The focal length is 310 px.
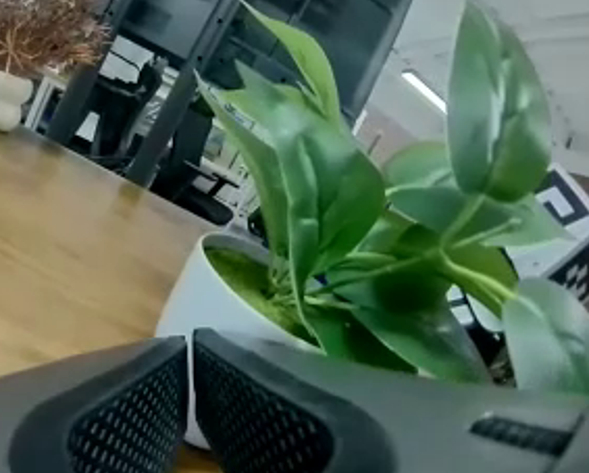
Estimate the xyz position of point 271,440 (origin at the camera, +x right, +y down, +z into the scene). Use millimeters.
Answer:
(-3, 54, 80)

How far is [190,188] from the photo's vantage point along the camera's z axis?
2.042 m

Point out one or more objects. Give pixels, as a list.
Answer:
- white flower pot (229, 301)

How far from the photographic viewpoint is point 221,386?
97 mm

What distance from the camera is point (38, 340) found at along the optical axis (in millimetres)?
125

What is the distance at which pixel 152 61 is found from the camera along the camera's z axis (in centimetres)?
136.2

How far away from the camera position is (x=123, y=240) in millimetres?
279

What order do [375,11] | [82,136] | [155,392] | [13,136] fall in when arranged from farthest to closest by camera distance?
[82,136], [375,11], [13,136], [155,392]

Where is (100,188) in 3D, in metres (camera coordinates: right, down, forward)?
(-0.247, -0.058, 0.350)

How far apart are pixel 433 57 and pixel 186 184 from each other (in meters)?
3.291

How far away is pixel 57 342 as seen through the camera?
5.24 inches

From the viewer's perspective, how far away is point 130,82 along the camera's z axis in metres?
1.364

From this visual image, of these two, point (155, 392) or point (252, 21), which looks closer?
point (155, 392)

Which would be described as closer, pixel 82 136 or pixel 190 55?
pixel 190 55

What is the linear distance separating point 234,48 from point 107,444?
79.6 cm

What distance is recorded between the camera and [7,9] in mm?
194

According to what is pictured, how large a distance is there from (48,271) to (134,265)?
0.285ft

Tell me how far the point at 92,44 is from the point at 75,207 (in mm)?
246
